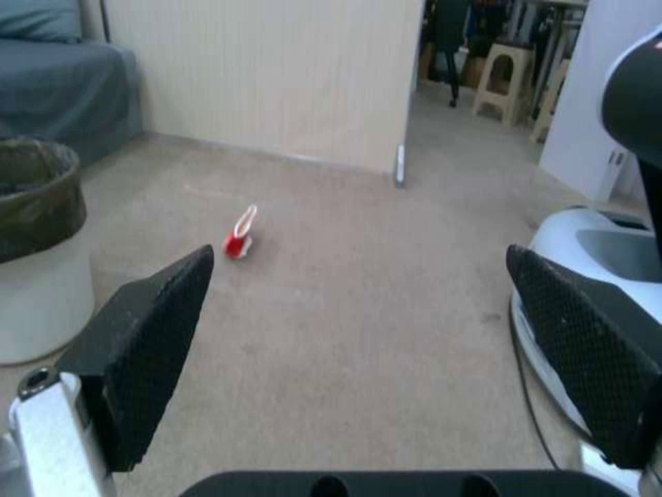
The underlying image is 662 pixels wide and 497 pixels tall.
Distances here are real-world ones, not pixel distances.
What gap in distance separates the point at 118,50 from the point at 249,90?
1.751 feet

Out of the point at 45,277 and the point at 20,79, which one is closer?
the point at 45,277

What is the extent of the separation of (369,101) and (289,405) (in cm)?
117.4

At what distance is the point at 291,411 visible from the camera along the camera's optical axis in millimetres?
617

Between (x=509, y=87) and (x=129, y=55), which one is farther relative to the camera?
(x=509, y=87)

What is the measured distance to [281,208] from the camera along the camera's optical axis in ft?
3.98

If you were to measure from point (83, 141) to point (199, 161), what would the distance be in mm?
408

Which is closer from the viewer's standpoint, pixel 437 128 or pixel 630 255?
pixel 630 255

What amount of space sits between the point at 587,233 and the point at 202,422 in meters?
0.81

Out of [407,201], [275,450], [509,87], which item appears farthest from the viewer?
[509,87]

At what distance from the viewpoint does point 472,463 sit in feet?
1.90

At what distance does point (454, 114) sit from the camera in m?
2.82

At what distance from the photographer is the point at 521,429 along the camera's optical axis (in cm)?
64.4

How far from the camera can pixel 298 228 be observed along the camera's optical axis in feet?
3.66

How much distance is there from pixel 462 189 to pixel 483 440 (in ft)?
3.64

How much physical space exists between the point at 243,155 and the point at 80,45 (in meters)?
0.69

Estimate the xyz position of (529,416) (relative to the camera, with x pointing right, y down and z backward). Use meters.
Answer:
(0.395, 0.250, -0.669)

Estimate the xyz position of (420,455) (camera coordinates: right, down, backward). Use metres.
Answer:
(0.152, 0.267, -0.580)

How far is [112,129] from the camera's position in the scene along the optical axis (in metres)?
1.40

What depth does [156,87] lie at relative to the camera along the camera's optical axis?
5.184 feet

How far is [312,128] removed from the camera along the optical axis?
159.4cm

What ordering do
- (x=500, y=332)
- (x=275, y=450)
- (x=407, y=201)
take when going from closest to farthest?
(x=275, y=450)
(x=500, y=332)
(x=407, y=201)

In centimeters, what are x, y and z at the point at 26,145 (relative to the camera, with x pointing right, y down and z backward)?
(-63.4, -16.1, -69.3)
